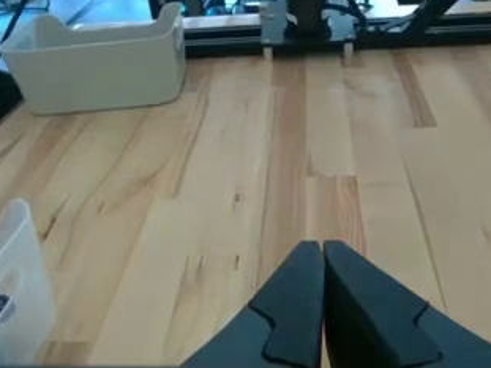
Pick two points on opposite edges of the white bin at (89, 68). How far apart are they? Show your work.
Actual size ≈ 19.1 cm
Edge pixels: (10, 69), (183, 52)
Size in the image = √((183 − 10)² + (69 − 52)²) = 174 px
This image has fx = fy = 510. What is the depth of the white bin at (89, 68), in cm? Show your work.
Depth = focal length × actual size / size in the image = 510 × 19.1 / 174 = 56.0 cm
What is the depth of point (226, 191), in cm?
45.2
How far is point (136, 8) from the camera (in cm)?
335.1
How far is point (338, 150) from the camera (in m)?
0.49
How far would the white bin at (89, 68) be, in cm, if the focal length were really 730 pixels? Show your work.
Depth = focal length × actual size / size in the image = 730 × 19.1 / 174 = 80.1 cm
